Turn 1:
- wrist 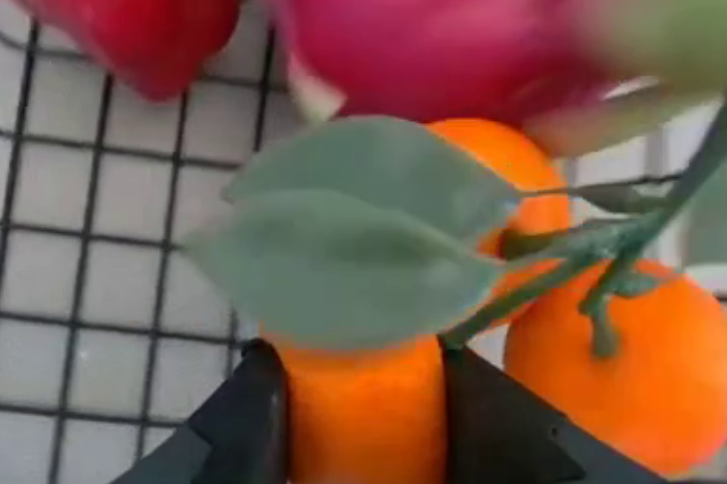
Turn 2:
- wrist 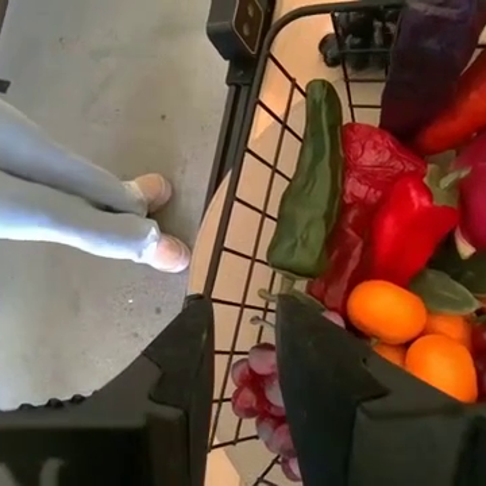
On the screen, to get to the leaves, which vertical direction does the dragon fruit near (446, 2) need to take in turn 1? Down
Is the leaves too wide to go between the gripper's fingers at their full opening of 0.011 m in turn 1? Yep
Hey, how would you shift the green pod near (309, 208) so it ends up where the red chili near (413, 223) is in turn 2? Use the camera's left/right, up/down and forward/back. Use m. Right: 0.053 m, down: 0.009 m and back: 0.016 m
